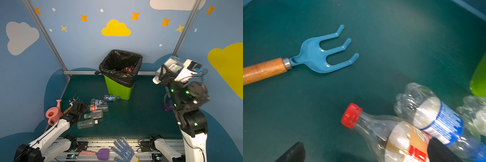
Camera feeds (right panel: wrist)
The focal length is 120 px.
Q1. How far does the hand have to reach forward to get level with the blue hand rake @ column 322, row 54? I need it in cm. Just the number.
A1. 14.7

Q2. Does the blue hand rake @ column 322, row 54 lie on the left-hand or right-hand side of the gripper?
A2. left

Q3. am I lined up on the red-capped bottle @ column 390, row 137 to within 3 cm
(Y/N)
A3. N

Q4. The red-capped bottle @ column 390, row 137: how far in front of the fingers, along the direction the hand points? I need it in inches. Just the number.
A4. 1.6

